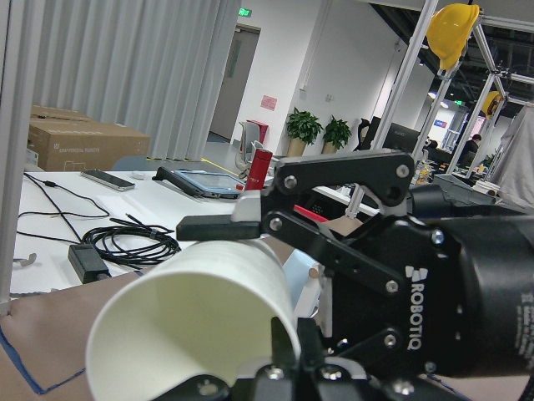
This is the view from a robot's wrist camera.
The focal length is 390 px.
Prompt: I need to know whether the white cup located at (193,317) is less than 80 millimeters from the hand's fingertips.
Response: Yes.

